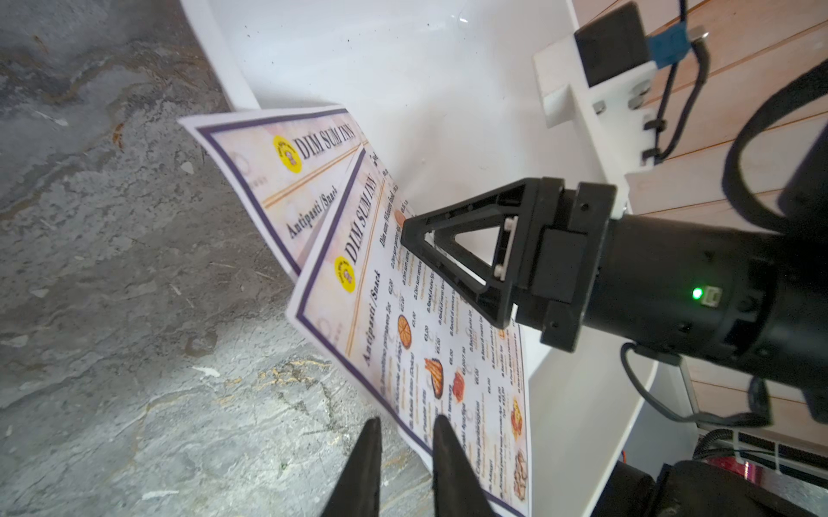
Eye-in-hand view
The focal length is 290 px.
The lateral move that lines the hand up with the DIM SUM INN menu near (429, 361) is 1.0 centimetres right.
